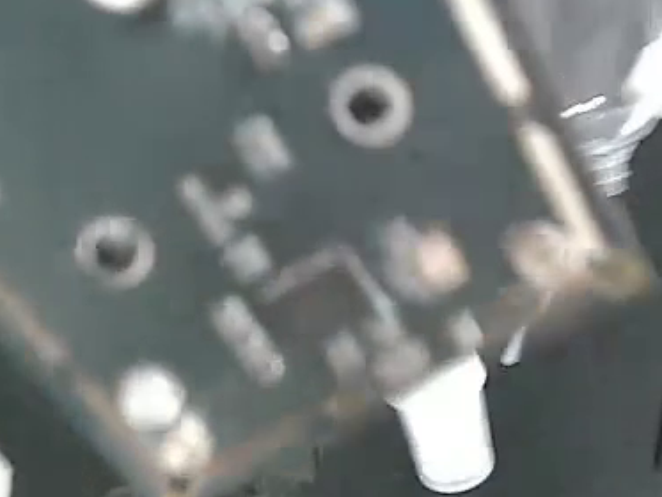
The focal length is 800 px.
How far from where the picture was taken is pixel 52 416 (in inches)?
9.68

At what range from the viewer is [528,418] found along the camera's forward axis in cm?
30.3

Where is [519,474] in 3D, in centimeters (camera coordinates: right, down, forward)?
(7.3, 8.8, 30.7)

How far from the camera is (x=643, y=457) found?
0.325 metres

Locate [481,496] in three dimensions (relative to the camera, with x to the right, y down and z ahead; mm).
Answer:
(58, 95, 303)

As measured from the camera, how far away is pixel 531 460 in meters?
0.308

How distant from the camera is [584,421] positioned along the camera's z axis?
31.3 cm

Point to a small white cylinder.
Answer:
(449,437)

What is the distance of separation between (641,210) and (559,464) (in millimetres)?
106

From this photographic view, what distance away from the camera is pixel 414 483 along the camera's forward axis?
29.1cm

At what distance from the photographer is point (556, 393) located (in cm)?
30.6

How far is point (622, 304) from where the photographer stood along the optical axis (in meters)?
0.308
